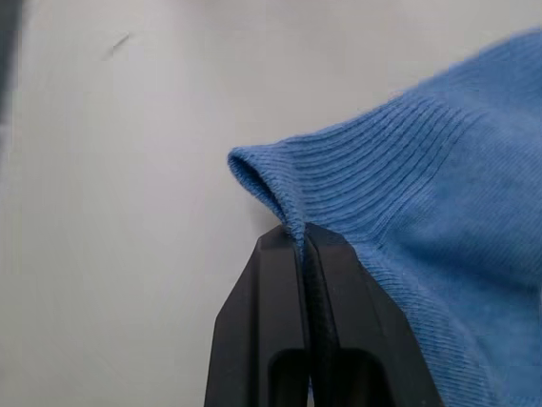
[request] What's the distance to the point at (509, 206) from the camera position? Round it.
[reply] 10 cm.
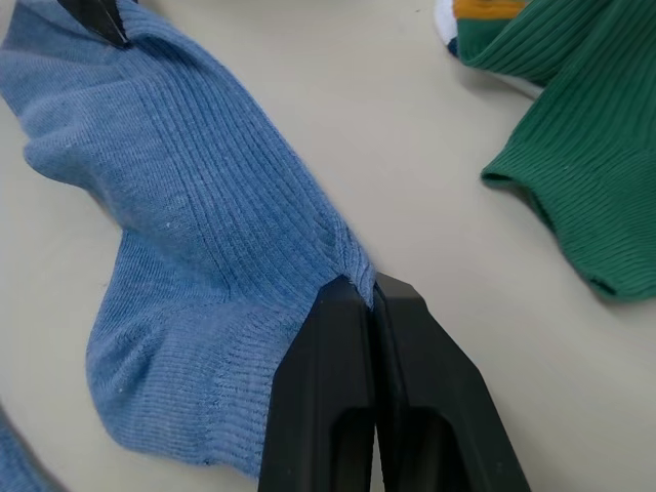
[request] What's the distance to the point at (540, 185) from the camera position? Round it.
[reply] 13 cm.
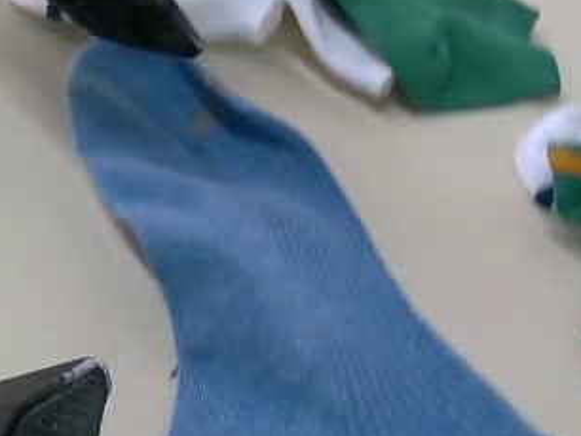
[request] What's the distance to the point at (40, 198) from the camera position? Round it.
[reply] 24 cm.
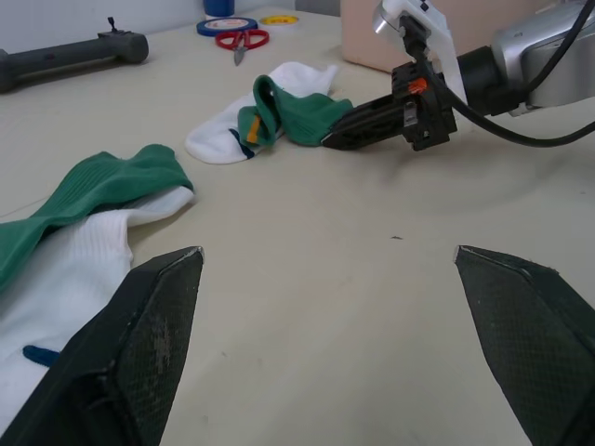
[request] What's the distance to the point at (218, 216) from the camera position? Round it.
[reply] 26 cm.
